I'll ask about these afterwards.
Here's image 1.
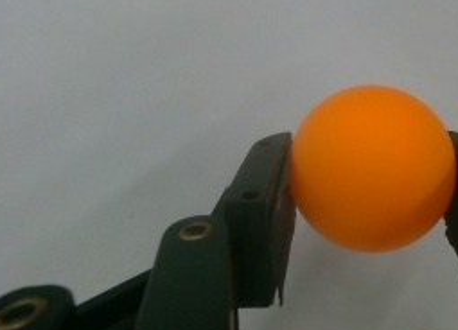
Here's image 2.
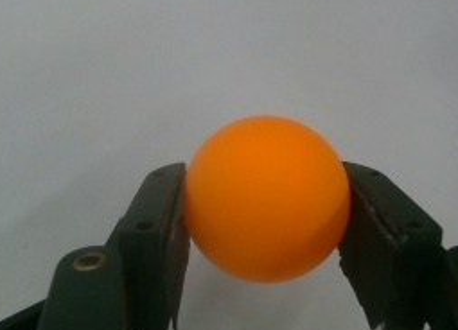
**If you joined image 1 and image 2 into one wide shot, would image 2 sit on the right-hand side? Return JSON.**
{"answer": "yes"}

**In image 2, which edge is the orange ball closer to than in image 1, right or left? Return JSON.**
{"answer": "left"}

